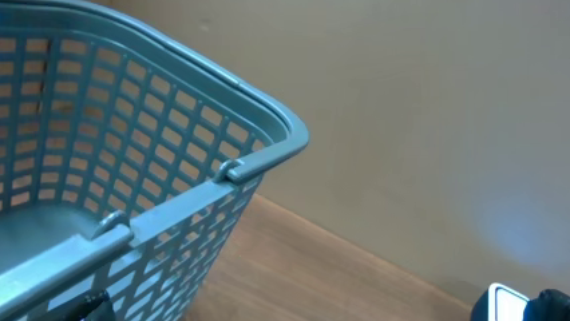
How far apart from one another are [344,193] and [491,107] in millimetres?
289

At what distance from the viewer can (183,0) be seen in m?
0.757

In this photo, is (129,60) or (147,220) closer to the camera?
(147,220)

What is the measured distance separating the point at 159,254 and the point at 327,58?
1.620 ft

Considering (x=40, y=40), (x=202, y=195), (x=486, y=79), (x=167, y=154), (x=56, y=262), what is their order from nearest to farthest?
(x=56, y=262) → (x=202, y=195) → (x=40, y=40) → (x=167, y=154) → (x=486, y=79)

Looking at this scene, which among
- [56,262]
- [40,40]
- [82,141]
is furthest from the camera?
[82,141]

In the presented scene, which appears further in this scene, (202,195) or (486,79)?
(486,79)

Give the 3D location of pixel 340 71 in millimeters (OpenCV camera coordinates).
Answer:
(93, -148, 715)

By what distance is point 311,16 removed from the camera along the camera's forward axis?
0.700m

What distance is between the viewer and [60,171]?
1.814 ft

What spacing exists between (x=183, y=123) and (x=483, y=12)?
0.466 m

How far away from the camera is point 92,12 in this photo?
48.6 cm

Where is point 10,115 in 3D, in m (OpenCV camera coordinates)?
(-0.276, -0.045, 0.463)

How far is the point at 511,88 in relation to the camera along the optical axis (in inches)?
25.26

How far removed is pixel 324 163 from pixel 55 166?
41.5 centimetres

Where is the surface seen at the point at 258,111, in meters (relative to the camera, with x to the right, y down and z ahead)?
(-0.025, -0.049, 0.444)

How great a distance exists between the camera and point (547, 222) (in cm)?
69.0

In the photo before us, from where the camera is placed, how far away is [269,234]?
2.412 ft

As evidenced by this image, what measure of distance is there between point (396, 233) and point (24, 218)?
0.566m

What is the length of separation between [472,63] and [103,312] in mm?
669

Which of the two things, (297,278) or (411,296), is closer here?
(297,278)

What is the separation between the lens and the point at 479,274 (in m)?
0.757

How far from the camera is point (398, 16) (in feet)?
2.165
